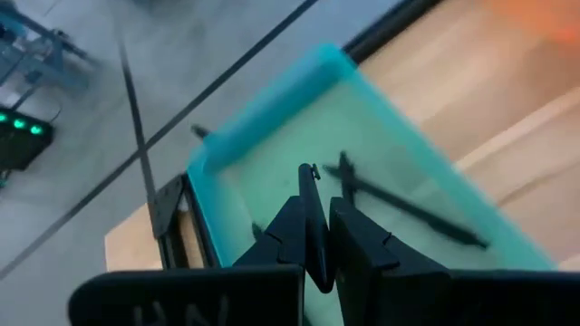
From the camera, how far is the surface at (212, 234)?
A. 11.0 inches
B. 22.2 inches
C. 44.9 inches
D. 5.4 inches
A. 11.0 inches
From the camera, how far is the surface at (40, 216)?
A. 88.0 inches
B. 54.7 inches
A. 88.0 inches
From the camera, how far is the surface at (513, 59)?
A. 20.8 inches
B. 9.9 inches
B. 9.9 inches
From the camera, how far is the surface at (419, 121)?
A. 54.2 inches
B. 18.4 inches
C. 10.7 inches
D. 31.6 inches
C. 10.7 inches
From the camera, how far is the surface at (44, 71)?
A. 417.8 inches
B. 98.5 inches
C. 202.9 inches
B. 98.5 inches
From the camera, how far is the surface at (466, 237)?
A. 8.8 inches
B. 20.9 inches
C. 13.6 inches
A. 8.8 inches
